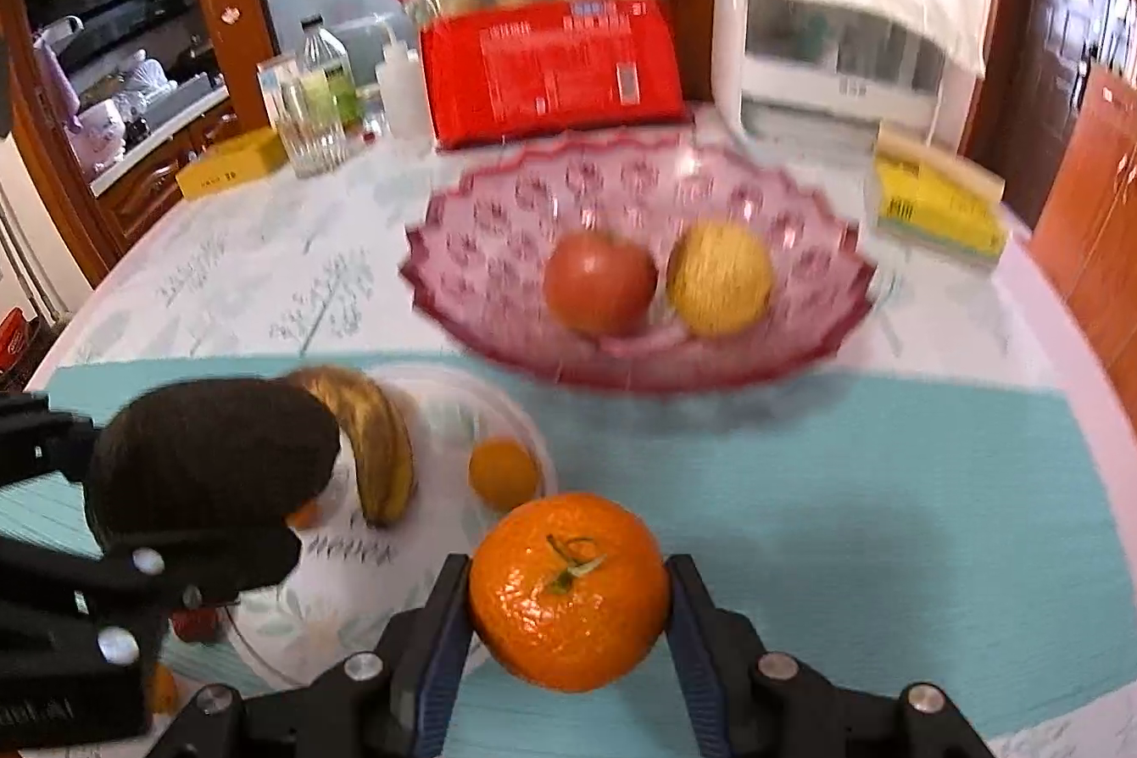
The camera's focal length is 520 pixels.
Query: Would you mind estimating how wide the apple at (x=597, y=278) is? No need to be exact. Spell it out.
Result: Six centimetres.
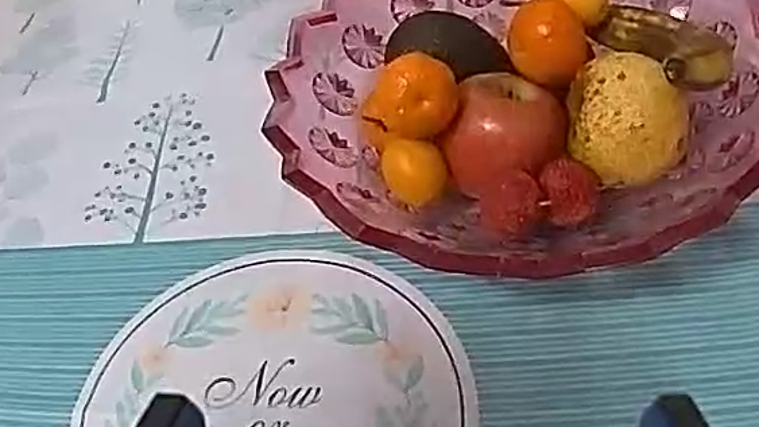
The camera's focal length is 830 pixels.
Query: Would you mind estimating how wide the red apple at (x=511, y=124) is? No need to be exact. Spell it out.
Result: Six centimetres.
